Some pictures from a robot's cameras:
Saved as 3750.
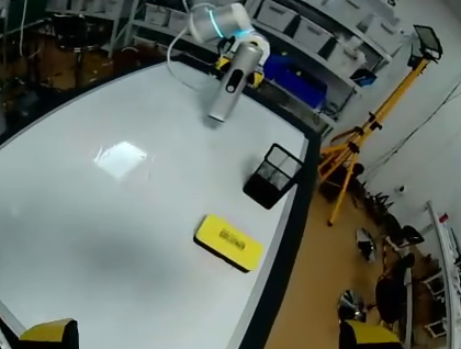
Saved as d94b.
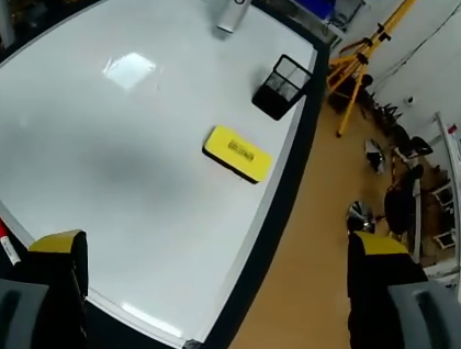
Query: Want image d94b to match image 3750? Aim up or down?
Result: Up
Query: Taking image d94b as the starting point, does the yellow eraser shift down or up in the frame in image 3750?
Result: Down
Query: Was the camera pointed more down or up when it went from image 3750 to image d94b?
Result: Down
